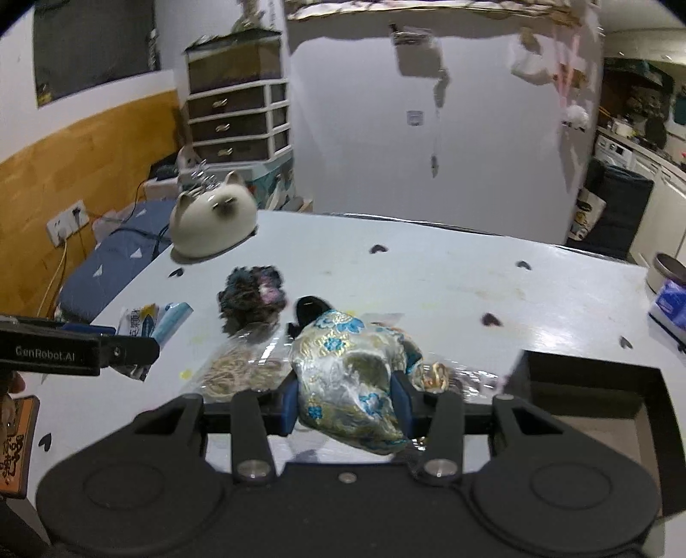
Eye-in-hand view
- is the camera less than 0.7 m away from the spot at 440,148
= no
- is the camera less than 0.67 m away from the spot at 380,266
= yes
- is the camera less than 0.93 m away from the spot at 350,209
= no
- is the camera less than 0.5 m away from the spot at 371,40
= no
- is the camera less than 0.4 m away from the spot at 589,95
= no
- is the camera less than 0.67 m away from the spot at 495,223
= no
